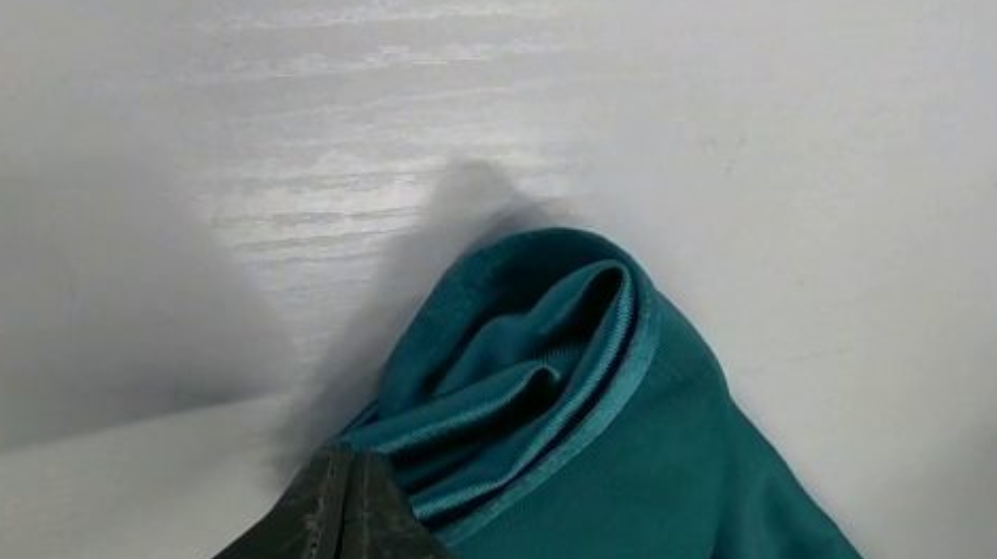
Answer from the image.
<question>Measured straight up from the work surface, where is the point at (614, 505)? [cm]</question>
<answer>2.0 centimetres</answer>
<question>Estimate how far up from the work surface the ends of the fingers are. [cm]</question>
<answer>2.2 centimetres</answer>
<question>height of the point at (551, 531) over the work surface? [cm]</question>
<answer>2.0 centimetres</answer>
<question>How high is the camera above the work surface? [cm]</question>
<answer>13.3 centimetres</answer>
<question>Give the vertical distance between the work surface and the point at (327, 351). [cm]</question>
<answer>0.0 centimetres</answer>
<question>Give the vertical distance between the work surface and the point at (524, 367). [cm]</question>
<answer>2.3 centimetres</answer>
